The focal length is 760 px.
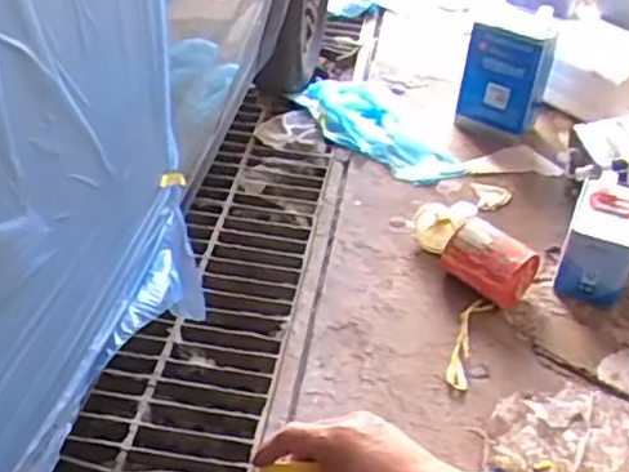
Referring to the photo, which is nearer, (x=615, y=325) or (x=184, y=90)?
(x=615, y=325)

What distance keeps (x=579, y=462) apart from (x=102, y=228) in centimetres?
76.1

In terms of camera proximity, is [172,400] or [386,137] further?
[386,137]

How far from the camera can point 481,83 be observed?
1.637 m

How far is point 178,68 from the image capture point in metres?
1.594

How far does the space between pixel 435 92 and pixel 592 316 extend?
0.710 metres

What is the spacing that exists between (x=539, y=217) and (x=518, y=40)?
1.179 feet

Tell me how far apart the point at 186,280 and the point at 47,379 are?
0.287 metres

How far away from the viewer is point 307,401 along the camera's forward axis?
1.123 metres

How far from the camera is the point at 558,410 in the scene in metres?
1.175

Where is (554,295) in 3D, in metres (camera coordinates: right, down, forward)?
(0.419, 0.105, 1.355)

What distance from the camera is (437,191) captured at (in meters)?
1.535

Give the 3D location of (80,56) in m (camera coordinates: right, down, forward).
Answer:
(-0.195, -0.150, 0.630)

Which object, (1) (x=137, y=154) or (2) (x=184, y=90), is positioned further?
(2) (x=184, y=90)

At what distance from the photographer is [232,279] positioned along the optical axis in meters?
1.312

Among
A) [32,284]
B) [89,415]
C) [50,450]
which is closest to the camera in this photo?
[32,284]

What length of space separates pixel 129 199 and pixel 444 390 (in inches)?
23.34

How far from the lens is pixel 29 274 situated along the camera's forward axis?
63.6 centimetres

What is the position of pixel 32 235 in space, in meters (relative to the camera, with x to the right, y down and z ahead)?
(-0.232, -0.001, 0.617)

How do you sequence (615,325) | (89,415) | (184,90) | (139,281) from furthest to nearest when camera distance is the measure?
(184,90) → (615,325) → (89,415) → (139,281)

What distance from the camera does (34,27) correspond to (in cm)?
54.2

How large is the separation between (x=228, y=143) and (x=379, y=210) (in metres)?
0.352

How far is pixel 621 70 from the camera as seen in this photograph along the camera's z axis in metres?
1.671
